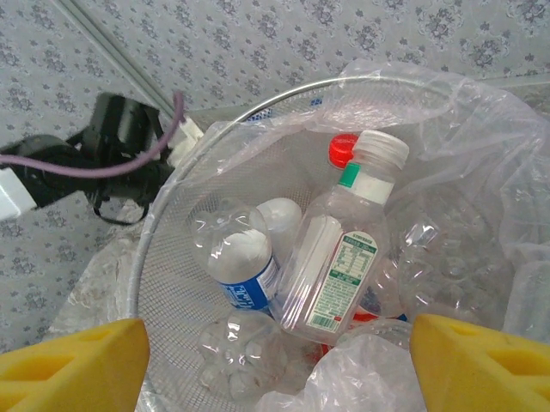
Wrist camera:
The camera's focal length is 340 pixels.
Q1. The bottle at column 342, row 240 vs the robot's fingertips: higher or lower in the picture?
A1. In the picture, the bottle at column 342, row 240 appears higher than the robot's fingertips.

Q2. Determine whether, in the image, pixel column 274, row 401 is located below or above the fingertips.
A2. In the image, pixel column 274, row 401 is below the fingertips.

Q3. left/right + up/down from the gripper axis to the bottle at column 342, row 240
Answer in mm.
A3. It's 46 mm right and 52 mm down.

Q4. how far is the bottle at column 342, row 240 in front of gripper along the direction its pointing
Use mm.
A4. Looks like 135 mm.

